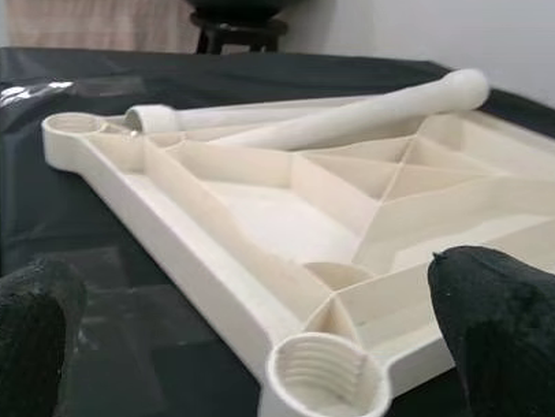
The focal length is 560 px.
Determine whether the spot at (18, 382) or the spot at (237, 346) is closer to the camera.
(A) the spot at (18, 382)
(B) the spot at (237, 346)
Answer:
A
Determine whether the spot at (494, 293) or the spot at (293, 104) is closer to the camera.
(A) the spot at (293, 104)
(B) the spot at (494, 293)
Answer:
B
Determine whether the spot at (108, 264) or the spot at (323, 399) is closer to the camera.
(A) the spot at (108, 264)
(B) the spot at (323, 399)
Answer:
B
